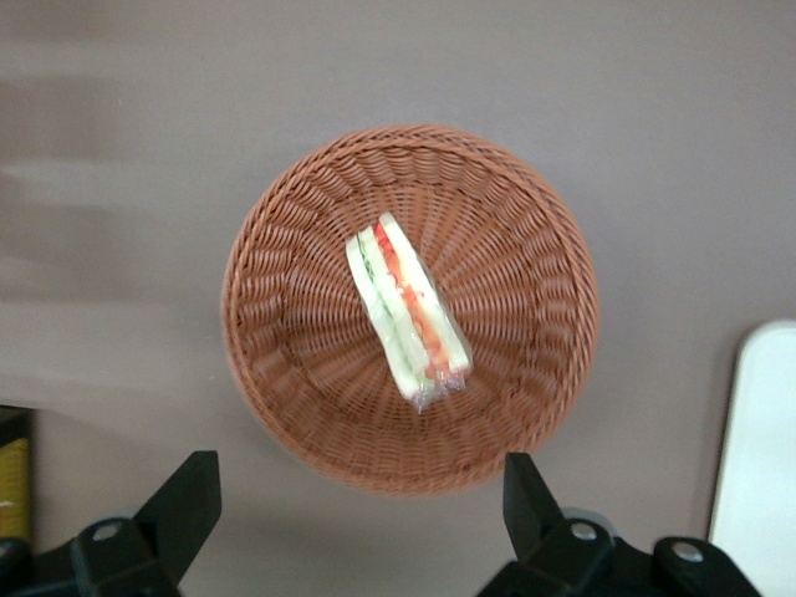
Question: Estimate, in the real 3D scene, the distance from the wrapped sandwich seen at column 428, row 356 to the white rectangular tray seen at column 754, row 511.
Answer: About 36.8 cm

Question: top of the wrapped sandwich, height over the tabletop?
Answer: About 13.1 cm

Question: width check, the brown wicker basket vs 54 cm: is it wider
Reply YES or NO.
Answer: NO

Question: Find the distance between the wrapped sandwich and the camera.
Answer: About 30.9 cm

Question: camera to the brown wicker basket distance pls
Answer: About 40.5 cm

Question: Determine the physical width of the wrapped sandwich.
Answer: About 4.9 cm

